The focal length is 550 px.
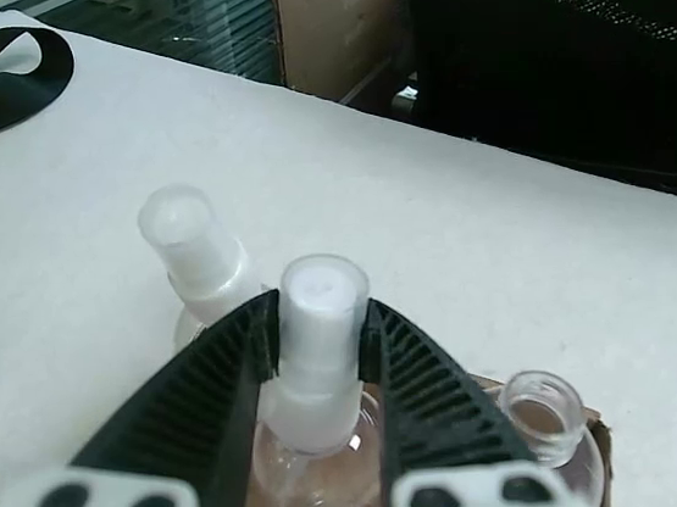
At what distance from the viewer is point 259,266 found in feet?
1.187

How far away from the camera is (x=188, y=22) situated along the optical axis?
40.86 inches

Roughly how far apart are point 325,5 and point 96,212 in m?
1.076

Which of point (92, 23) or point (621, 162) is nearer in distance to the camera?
point (621, 162)

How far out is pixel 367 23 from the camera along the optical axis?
4.987 feet

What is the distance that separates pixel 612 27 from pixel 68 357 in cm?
44.1

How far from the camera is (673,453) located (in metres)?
0.267

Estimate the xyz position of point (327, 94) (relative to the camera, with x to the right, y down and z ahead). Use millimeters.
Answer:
(-29, -426, 1464)

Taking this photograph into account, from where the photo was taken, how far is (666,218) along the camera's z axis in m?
0.399

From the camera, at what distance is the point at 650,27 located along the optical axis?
1.320ft

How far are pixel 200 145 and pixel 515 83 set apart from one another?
29.6 centimetres

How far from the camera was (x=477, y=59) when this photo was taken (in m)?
0.523

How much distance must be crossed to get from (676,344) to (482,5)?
0.315 meters

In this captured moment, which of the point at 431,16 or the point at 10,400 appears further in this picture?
the point at 431,16

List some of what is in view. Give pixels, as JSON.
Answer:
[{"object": "upright bottle", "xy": [312, 490]}]

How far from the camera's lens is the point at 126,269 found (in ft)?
1.173

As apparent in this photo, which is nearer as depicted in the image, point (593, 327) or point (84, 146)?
point (593, 327)

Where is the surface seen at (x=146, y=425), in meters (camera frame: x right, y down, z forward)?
(-0.032, 0.029, 0.093)
